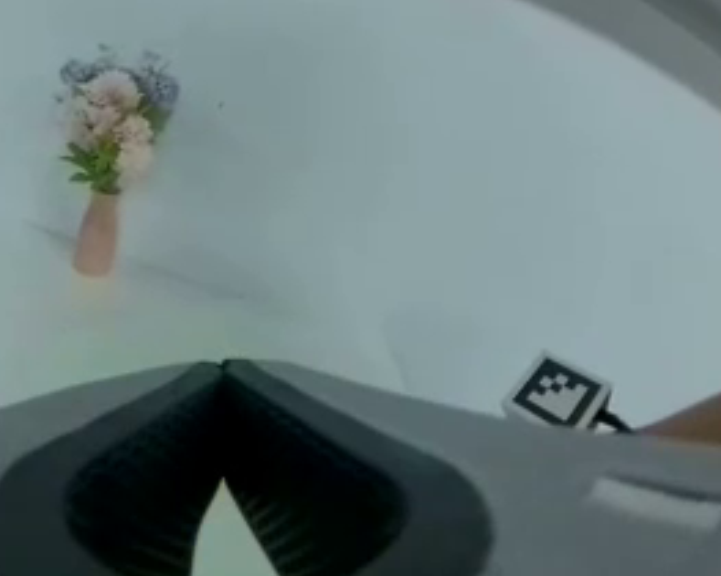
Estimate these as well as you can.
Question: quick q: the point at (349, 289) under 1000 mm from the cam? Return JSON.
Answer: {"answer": true}

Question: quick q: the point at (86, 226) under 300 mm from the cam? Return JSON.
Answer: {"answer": false}

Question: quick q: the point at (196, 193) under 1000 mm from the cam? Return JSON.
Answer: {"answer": true}

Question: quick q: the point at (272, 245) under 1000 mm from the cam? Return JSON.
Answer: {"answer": true}

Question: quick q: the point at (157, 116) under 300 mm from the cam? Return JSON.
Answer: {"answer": false}

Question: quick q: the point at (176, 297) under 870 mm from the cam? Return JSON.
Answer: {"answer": true}

